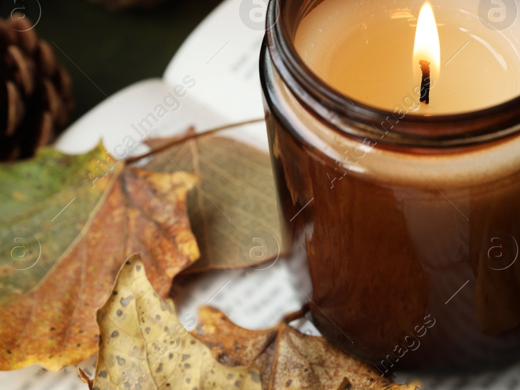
what depth is the leaf stem @ [191, 138] at
(in cm) Digits only.
34.8
Compute the depth of the dry autumn leaf @ [316, 375] in camera coordinates. (in cm) Digits only.
30.0
